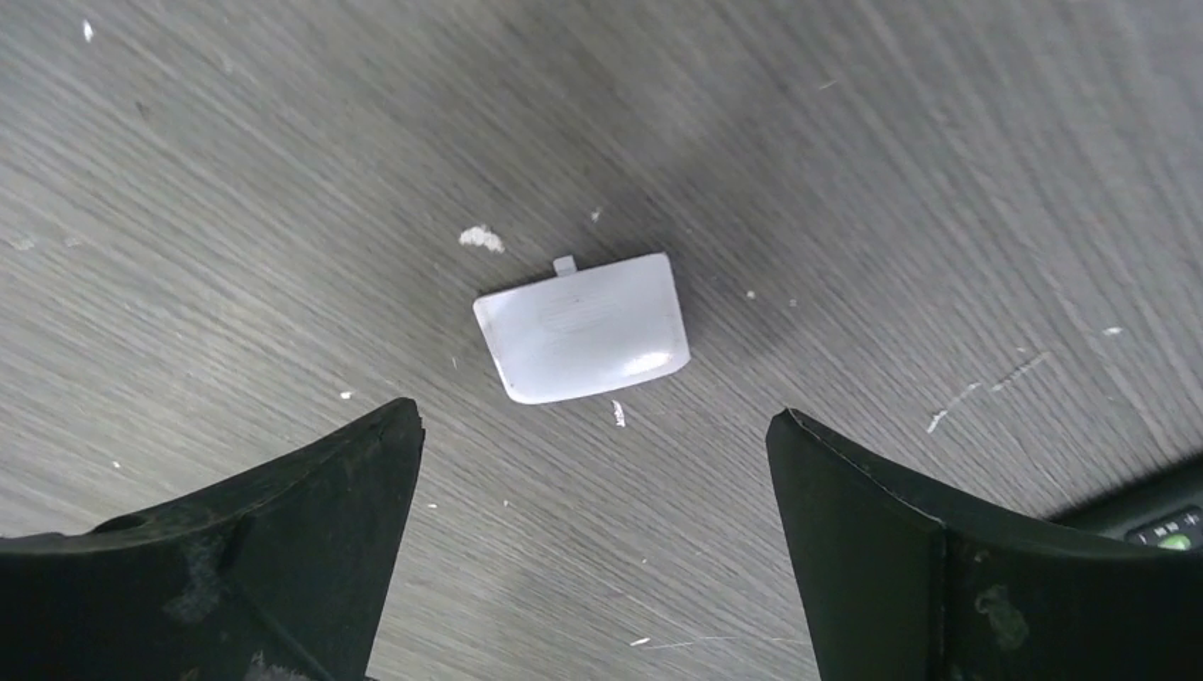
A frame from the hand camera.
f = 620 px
**Is the breadth of the small white plastic battery cover smaller than 10 cm? Return a boolean.**
true

**Tell me the distance between the camera and the grey wood-grain bench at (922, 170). Tell me briefly.**
About 13.8 cm.

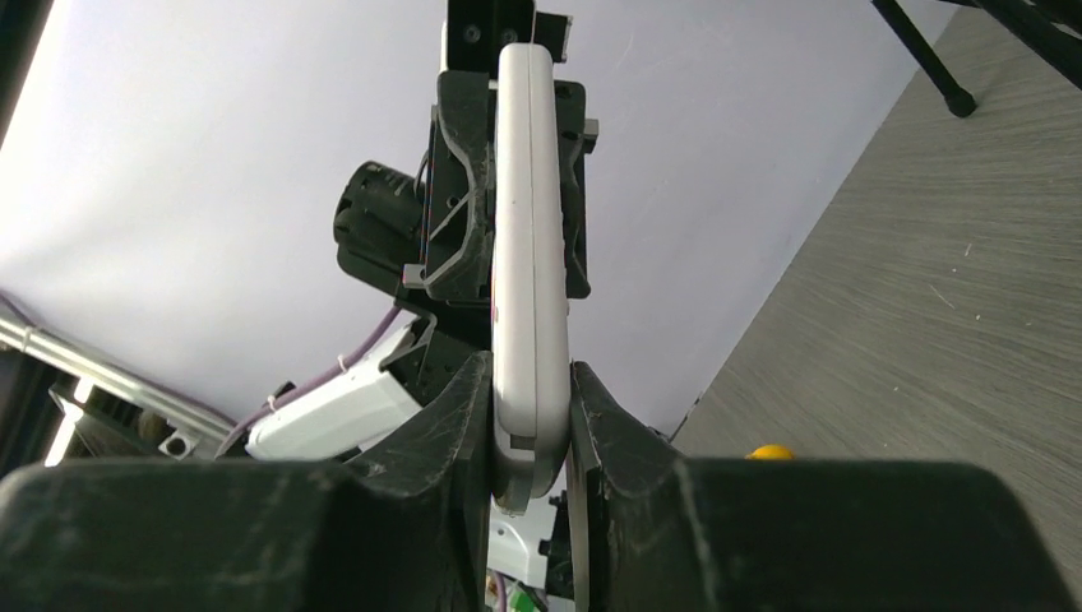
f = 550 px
**Is the breadth of the remote smaller than 4 cm? Return a boolean.**
true

**Tell me the distance between the camera and the remote. Tell me briefly.**
About 13.0 cm.

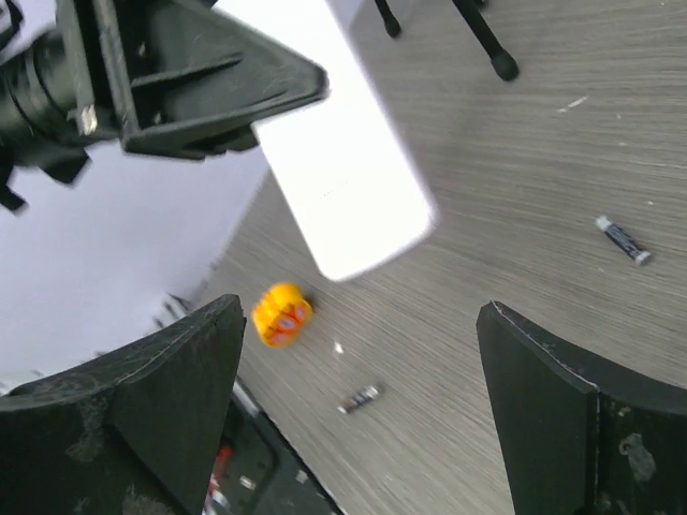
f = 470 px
**Is the breadth of the orange block smaller than 9 cm? Return a boolean.**
true

**Tell me the distance between the camera and the orange block. Tell me briefly.**
About 47.1 cm.

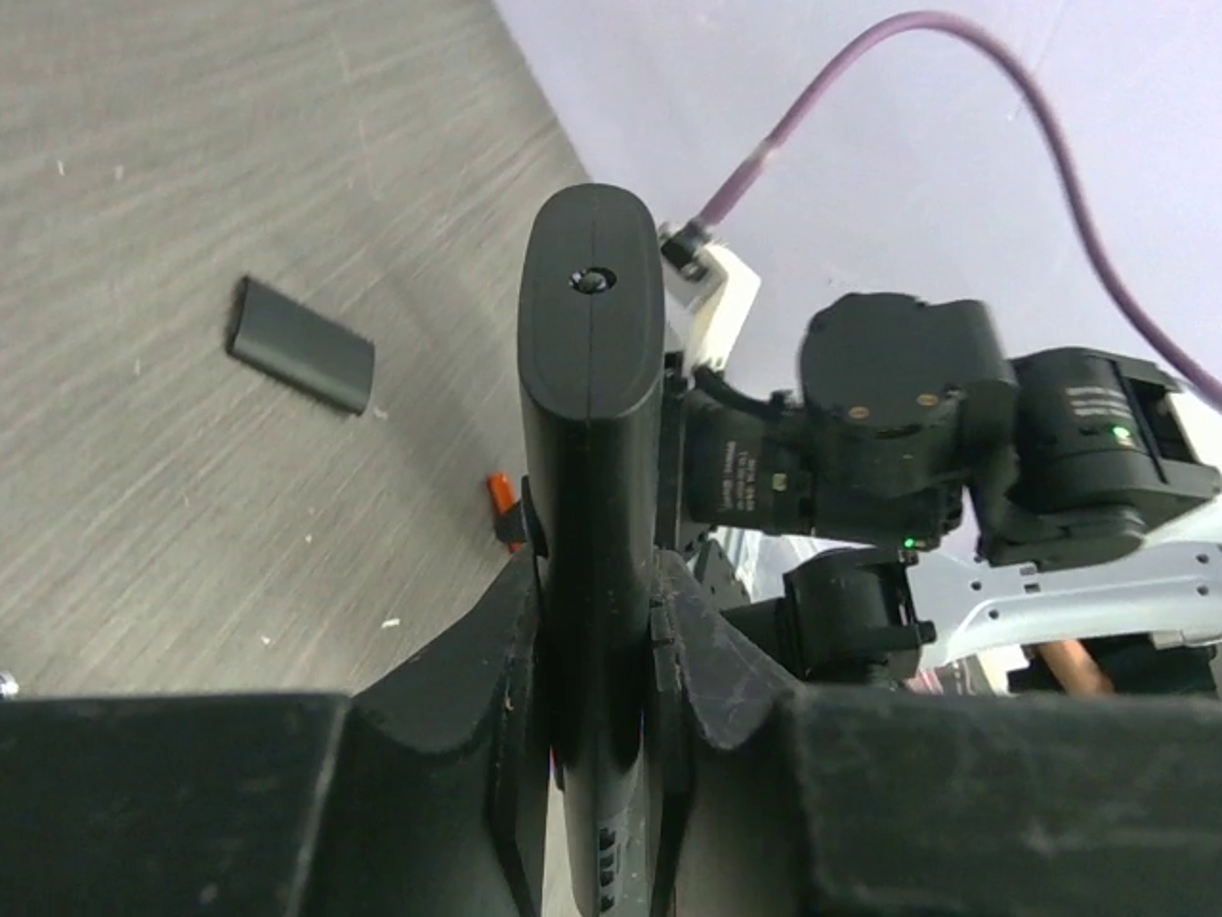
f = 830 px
**Tell me the distance between the camera and the remote. Tell me briefly.**
About 8.0 cm.

